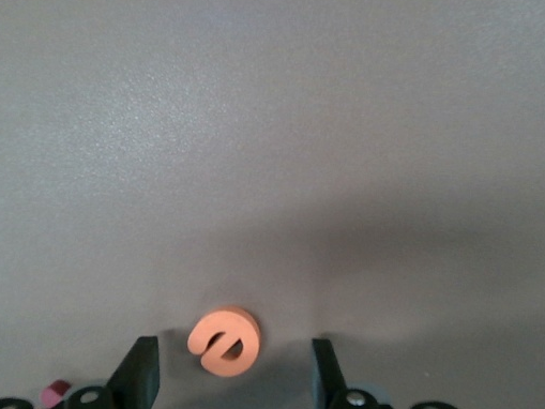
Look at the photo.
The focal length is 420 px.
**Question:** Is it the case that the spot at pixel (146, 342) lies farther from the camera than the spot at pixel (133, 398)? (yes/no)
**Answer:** Yes

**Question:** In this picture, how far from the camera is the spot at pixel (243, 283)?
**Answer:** 6.4 inches

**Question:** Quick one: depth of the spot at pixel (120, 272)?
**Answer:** 6.5 inches

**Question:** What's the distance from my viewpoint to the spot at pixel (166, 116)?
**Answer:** 6.3 inches

